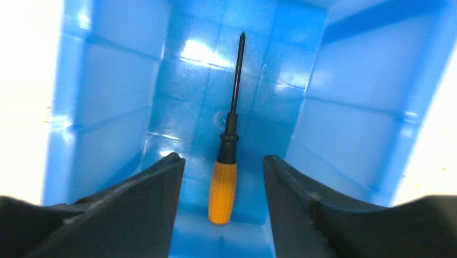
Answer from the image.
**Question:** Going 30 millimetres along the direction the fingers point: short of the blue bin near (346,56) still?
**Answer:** Yes

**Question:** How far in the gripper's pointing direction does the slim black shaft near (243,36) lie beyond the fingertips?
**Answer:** Around 98 millimetres

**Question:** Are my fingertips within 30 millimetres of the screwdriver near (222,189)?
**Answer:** No

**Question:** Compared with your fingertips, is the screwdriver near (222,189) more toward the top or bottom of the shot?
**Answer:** Bottom

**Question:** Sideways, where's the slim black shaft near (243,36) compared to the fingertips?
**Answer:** Right: 17 millimetres

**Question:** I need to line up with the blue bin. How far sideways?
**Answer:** Right: 83 millimetres

